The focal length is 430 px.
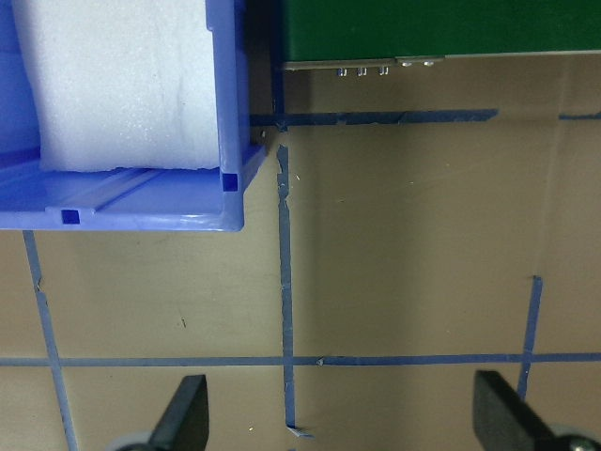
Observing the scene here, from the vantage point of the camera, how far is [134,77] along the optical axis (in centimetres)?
34.1

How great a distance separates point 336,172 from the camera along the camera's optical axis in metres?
0.380

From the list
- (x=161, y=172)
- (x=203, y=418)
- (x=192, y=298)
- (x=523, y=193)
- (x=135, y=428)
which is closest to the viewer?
(x=203, y=418)

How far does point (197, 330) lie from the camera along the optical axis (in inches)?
17.02

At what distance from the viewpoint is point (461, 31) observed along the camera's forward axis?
284 mm

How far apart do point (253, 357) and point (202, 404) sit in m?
0.312

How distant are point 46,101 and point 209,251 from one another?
181 millimetres

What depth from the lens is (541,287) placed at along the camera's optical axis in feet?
1.346

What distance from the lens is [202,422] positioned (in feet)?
0.458

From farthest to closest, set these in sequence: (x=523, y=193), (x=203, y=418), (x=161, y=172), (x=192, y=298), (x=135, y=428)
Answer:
(x=135, y=428)
(x=192, y=298)
(x=523, y=193)
(x=161, y=172)
(x=203, y=418)

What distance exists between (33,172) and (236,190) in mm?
206

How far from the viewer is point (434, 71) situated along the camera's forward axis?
1.152 ft

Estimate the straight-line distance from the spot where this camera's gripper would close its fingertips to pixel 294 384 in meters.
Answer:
0.310

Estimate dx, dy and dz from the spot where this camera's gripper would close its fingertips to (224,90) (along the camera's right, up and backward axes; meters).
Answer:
(-0.056, 0.132, -0.078)

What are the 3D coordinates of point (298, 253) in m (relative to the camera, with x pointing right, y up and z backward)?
(-0.006, -0.027, -0.404)

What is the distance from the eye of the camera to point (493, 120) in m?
0.362

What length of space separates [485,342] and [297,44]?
1.089 ft

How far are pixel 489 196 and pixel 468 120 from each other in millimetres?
71

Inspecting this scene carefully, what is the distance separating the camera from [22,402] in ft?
1.526

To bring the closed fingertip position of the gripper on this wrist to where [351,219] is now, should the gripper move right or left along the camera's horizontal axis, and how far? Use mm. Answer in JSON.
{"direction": "right", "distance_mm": 31}

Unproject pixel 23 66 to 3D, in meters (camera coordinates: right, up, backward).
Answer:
(-0.223, 0.126, -0.342)

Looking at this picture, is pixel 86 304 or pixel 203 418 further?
pixel 86 304

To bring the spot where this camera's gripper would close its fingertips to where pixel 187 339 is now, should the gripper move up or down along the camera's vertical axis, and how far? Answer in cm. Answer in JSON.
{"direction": "down", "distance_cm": 5.7}

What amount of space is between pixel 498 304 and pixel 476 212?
0.098m

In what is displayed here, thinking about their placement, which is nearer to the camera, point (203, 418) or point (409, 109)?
point (203, 418)

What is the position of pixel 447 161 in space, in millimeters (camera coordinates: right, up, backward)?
(123, 55, -374)

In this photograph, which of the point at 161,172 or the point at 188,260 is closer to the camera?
the point at 161,172
